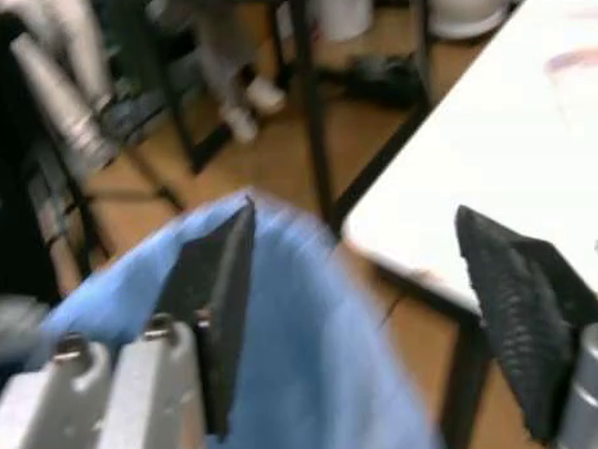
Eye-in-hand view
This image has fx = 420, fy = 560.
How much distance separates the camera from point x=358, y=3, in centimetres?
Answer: About 267.3 cm.
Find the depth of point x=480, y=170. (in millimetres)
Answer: About 367 mm.
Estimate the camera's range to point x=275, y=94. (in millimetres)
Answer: About 2079 mm.
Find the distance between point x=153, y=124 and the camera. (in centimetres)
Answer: About 252.8 cm.
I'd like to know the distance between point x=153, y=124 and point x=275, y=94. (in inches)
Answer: About 34.9 in.
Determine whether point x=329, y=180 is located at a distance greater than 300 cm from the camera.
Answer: No.
